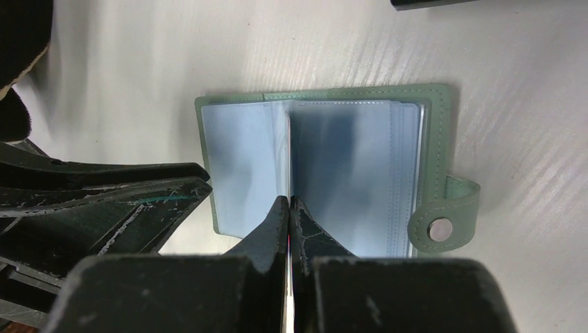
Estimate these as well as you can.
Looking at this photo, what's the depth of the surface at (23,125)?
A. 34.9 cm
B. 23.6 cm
A.
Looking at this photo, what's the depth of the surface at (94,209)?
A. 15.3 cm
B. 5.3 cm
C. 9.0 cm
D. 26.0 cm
A.
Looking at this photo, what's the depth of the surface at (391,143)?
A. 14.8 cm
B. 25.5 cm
A.
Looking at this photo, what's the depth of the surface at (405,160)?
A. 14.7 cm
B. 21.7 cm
A.
